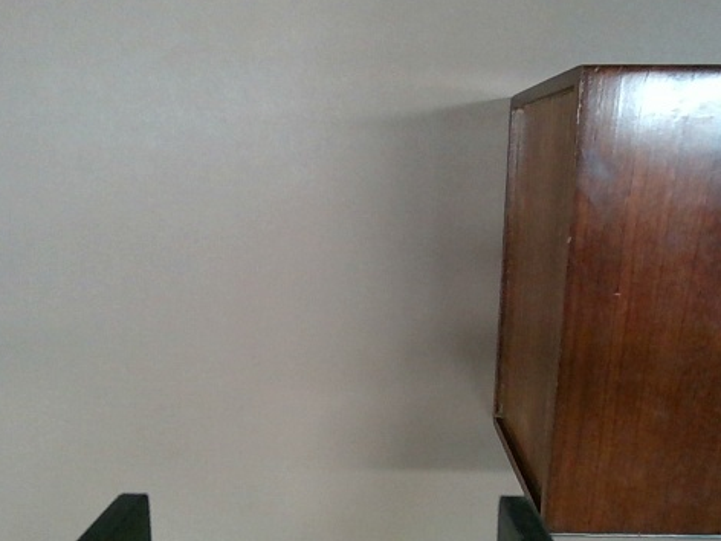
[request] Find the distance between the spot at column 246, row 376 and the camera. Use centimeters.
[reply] 65.5 centimeters
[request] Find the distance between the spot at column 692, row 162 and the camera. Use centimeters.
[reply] 39.6 centimeters
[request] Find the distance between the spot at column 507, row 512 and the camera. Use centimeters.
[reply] 14.0 centimeters
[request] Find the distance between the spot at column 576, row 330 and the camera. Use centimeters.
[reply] 41.8 centimeters
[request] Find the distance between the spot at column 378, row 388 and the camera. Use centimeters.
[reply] 65.2 centimeters
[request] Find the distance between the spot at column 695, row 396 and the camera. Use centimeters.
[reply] 42.4 centimeters
